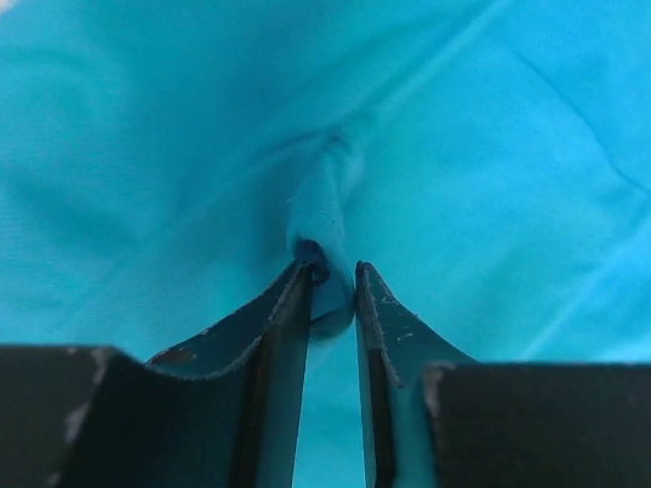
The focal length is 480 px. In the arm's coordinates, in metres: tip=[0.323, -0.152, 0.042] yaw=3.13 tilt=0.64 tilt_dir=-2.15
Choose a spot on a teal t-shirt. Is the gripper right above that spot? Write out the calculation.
Teal t-shirt: at (325, 194)
Where the gripper would land: (324, 260)
Gap right in the picture ≈ 0.005 m
Gap up in the picture ≈ 0.018 m
Picture right, in the arm's axes = (cos(yaw), sin(yaw)) = (cos(3.13), sin(3.13)) = (-1.000, 0.012)
Picture up, in the arm's axes = (-sin(yaw), cos(yaw)) = (-0.012, -1.000)
Move = gap right × picture right + gap up × picture up = 0.005 × (-1.000, 0.012) + 0.018 × (-0.012, -1.000) = (-0.005, -0.018) m
New position = tip + move = (0.323, -0.152) + (-0.005, -0.018) = (0.318, -0.170) m
Length of the move = √((-0.005)² + (-0.018)²) = 0.019 m
Lined up (within 0.02 m)? 0.019 < 0.02, so yes
